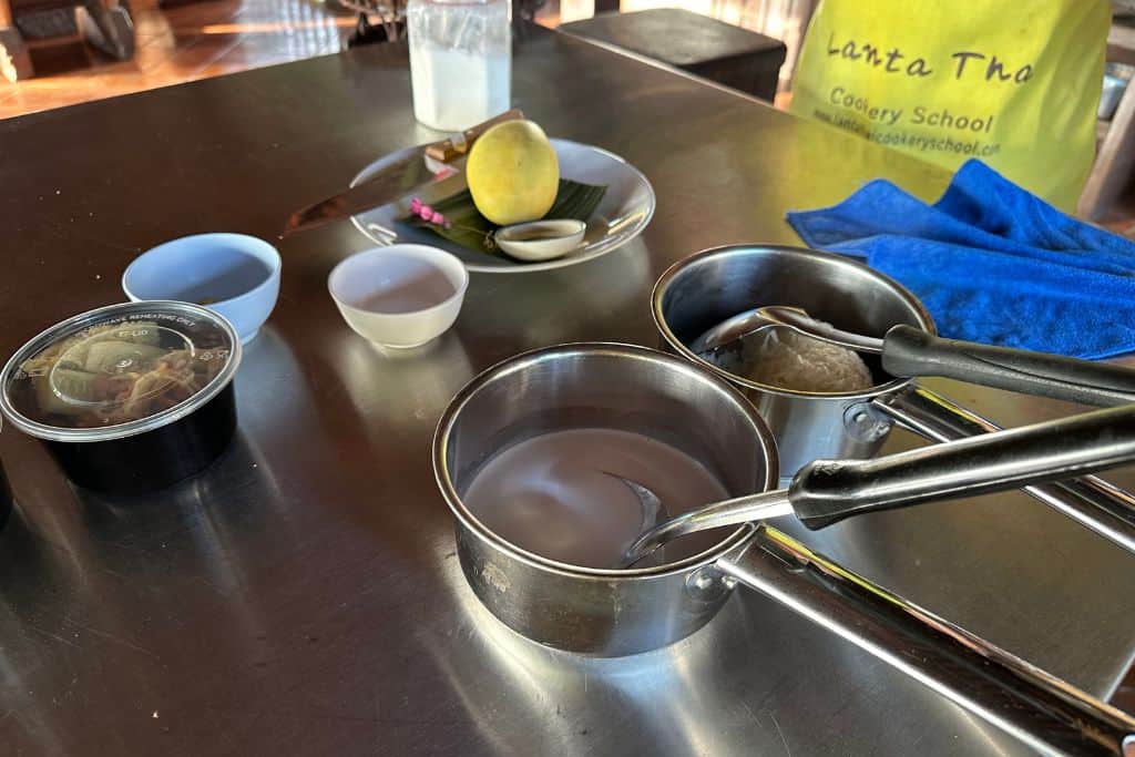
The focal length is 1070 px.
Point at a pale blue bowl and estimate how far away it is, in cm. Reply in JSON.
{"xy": [211, 277], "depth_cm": 64.6}
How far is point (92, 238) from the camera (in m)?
0.72
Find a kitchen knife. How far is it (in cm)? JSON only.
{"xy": [396, 180], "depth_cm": 75.2}
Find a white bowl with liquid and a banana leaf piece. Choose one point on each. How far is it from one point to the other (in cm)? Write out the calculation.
White bowl with liquid: at (399, 293), depth ≈ 65.7 cm
Banana leaf piece: at (484, 228), depth ≈ 71.5 cm
Gap in the image plane ≈ 6.8 cm
Depth gap = 71.5 - 65.7 = 5.8 cm
Distance = √(gap in the image plane² + depth gap²) = √(6.8² + 5.8²) = 8.9 cm
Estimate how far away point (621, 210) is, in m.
0.76
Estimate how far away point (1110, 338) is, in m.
0.68
